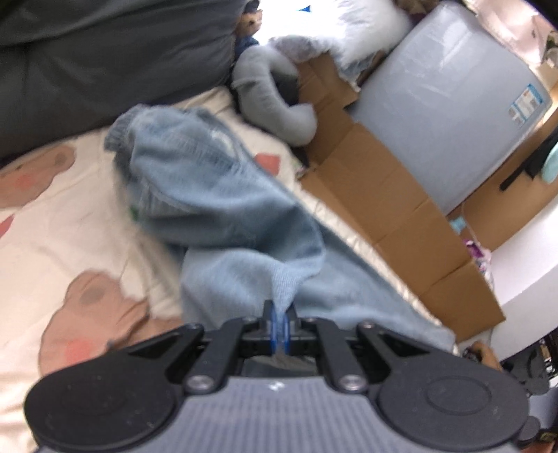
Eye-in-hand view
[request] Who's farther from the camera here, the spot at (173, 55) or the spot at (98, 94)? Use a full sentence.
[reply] Depth comparison of the spot at (173, 55) and the spot at (98, 94): the farther is the spot at (173, 55).
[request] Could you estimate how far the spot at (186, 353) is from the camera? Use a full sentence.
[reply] The spot at (186, 353) sits 7.5 cm from the camera.
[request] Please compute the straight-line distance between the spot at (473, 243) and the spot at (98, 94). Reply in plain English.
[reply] Straight-line distance, the spot at (473, 243) to the spot at (98, 94): 94.9 cm.
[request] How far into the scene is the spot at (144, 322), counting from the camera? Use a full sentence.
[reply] Relative to the camera, the spot at (144, 322) sits at a depth of 25.8 cm.
